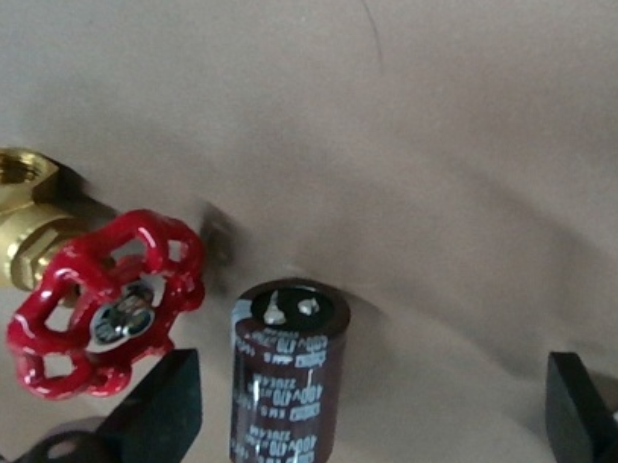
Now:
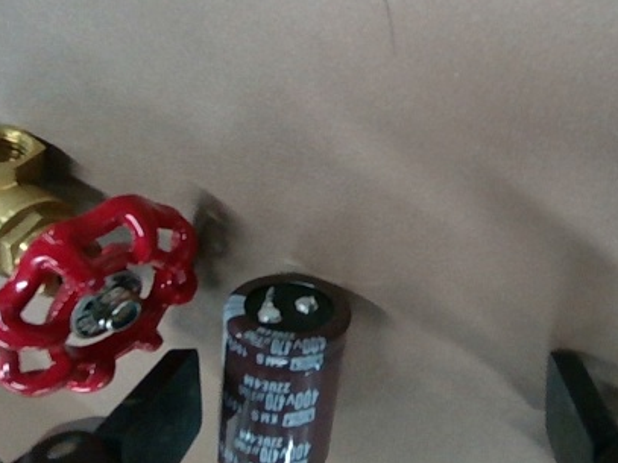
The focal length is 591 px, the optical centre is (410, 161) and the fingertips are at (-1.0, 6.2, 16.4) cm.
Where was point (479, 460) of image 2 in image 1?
[475, 448]
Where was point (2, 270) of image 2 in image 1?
[22, 284]
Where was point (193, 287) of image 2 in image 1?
[201, 294]
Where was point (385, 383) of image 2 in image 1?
[385, 378]
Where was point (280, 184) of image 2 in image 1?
[280, 195]
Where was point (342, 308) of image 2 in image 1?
[342, 309]
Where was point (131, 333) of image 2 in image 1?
[145, 338]
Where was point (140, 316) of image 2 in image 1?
[153, 322]
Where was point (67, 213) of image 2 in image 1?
[81, 229]
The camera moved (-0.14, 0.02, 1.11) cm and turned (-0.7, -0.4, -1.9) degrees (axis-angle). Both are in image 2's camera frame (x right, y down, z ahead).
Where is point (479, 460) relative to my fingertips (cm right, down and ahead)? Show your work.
Match in image 1: (475, 448)
Lens distortion: small
Corrected for the turn = (475, 448) rotated by (0.7, 0.4, 1.9) degrees = (469, 441)
Parallax in y = 441 − 460 = -19 px
Pixels from centre = 441 − 161 = 280 px
Depth = (focal length × move down − pixels from centre × move ahead) ÷ parallax = (591 × 0.02 − 280 × 1.11) ÷ (-19) = (11.82 − 310.8) ÷ (-19) = -298.98 ÷ (-19) = 15.7 cm
Right of the camera = (x − centre x) × depth ÷ focal length = (479 − 410) × 15.7 ÷ 591 = 1.8 cm
Down from the camera = (y − centre y) × depth ÷ focal length = (460 − 161) × 15.7 ÷ 591 = 7.9 cm
From the fingertips = (right, down, depth) − fingertips = (1.8, 7.9, 15.7) − (-1.0, 6.2, 16.4) = (2.8, 1.7, -0.7) cm
Would closing now pinch that exact spot? maybe
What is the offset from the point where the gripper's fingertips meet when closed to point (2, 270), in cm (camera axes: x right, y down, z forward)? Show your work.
Match in image 1: (22, 284)
Lens distortion: small
Corrected for the turn = (22, 284) rotated by (0.7, 0.4, 1.9) degrees = (25, 263)
Parallax in x = 25 − 2 = 23 px
Pixels from centre = 25 − 410 = -385 px
Depth = (focal length × move right − pixels from centre × move ahead) ÷ parallax = (591 × (-0.14) − (-385) × 1.11) ÷ 23 = (-82.74 − (-427.35)) ÷ 23 = 344.61 ÷ 23 = 15.0 cm
Right of the camera = (x − centre x) × depth ÷ focal length = (2 − 410) × 15.0 ÷ 591 = -10.4 cm
Down from the camera = (y − centre y) × depth ÷ focal length = (270 − 161) × 15.0 ÷ 591 = 2.8 cm
From the fingertips = (right, down, depth) − fingertips = (-10.4, 2.8, 15.0) − (-1.0, 6.2, 16.4) = (-9.4, -3.4, -1.4) cm
Would closing now pinch that exact spot? no
